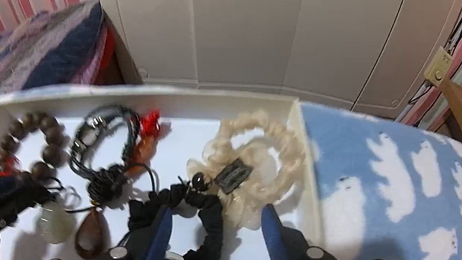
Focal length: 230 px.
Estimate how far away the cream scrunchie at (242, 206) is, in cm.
15.8
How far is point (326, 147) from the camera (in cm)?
18.5
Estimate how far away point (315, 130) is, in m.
0.20
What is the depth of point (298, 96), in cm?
105.6
